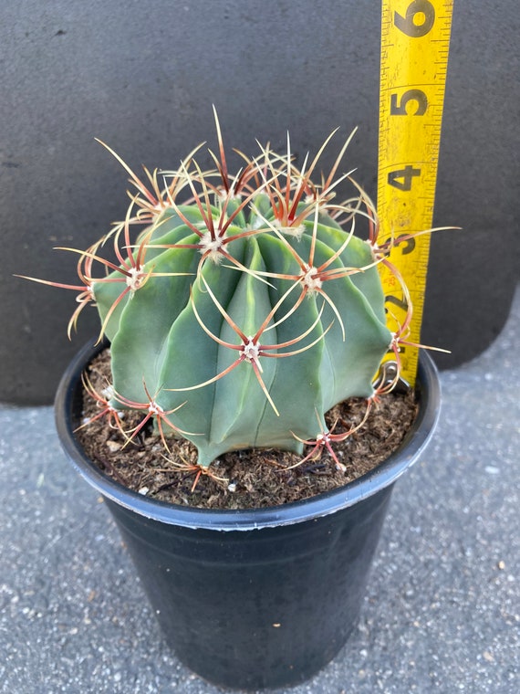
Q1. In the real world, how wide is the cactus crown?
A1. 13 centimetres

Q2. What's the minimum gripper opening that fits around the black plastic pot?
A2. 17 centimetres

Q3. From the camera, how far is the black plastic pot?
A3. 38 centimetres

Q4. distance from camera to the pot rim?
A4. 36 centimetres

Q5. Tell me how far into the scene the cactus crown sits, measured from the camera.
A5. 35 centimetres

